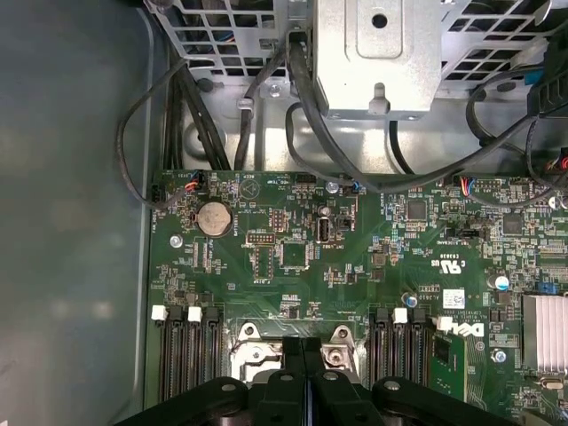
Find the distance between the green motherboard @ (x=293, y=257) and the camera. 213 mm.
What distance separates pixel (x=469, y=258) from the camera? 211 mm.
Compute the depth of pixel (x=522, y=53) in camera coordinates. 189 mm.
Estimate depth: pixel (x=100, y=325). 167 mm.
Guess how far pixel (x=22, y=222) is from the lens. 116 mm.
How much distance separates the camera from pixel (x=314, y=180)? 211 mm.
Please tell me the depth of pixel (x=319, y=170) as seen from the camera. 220 mm.
